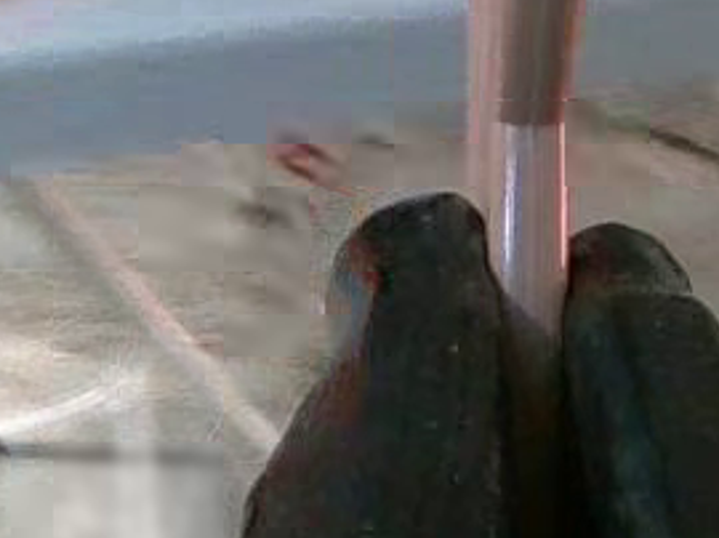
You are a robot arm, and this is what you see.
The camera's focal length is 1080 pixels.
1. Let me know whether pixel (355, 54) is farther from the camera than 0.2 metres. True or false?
True
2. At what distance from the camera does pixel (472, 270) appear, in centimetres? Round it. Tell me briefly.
The camera is separated from pixel (472, 270) by 8 centimetres.
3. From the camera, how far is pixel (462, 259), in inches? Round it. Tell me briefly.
Pixel (462, 259) is at a depth of 3 inches.
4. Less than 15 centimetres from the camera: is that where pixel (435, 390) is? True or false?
True
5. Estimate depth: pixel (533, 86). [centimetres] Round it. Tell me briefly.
From the lens, pixel (533, 86) is about 8 centimetres away.
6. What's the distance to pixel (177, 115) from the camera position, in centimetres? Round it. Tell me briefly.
Along the camera's viewing axis, pixel (177, 115) is 36 centimetres out.
